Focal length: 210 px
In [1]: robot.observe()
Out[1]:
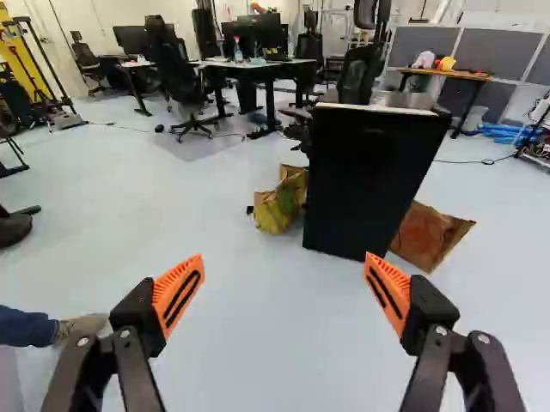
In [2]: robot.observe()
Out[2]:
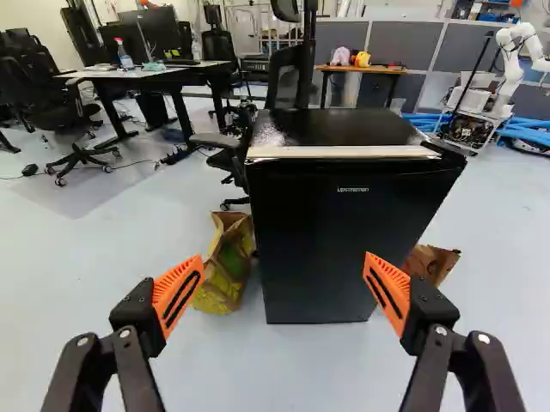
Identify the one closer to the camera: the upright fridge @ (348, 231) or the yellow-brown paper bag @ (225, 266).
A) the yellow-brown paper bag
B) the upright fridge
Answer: B
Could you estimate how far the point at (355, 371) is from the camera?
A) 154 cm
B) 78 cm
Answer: B
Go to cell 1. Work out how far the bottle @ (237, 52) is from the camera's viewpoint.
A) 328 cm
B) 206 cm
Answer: B
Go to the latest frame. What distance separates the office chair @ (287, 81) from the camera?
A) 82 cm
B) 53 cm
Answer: A
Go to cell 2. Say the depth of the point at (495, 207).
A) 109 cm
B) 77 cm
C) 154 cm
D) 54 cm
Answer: C
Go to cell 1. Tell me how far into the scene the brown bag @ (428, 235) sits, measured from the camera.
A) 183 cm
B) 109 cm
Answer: B
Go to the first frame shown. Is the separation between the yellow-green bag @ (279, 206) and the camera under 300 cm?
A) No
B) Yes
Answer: B
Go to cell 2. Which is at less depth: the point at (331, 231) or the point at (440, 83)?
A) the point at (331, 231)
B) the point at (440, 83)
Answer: A
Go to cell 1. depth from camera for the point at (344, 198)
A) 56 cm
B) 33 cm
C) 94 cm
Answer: C
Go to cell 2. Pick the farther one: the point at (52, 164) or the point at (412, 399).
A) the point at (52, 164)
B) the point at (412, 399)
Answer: A
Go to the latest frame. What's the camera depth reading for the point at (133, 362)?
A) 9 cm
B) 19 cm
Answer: A
